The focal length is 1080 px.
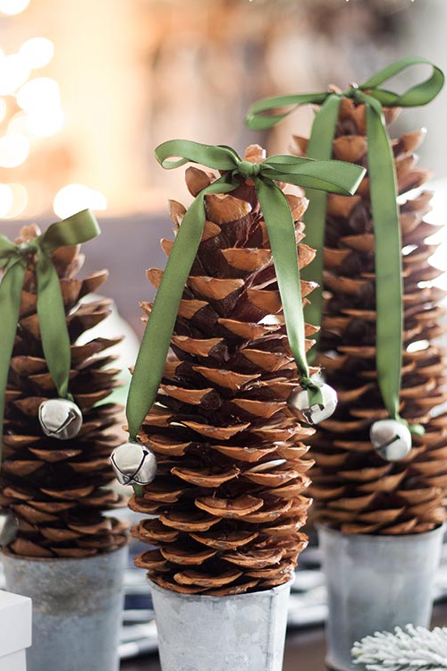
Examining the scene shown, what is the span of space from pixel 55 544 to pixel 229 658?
149 mm

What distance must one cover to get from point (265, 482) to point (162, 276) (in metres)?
0.13

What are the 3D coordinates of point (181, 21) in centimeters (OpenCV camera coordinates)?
(-15, -107, 380)

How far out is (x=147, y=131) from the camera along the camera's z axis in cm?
398

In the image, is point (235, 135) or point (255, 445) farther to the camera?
point (235, 135)

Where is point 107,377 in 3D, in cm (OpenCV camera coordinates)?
(-8, 3, 72)

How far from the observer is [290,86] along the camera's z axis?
3.53 m

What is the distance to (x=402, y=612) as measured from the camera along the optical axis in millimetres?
760

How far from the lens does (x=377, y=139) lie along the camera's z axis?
0.74 metres

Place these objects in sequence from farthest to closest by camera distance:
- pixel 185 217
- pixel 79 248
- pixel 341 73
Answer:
pixel 341 73 → pixel 79 248 → pixel 185 217

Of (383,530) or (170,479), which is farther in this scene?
(383,530)

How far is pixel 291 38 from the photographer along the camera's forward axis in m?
3.49

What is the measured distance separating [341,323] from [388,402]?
0.23ft

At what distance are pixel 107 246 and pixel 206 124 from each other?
1850mm

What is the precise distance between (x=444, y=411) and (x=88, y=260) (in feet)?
4.11

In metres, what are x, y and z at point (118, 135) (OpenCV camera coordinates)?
(-0.39, -0.75, 4.11)

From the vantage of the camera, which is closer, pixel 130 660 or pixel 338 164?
pixel 338 164

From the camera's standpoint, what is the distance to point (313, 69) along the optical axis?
11.3ft

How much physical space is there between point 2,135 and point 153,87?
610 mm

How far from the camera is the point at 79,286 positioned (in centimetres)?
71

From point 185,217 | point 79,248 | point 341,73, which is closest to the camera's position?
point 185,217

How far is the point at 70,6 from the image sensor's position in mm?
4071

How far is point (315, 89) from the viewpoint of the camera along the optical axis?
11.3 ft
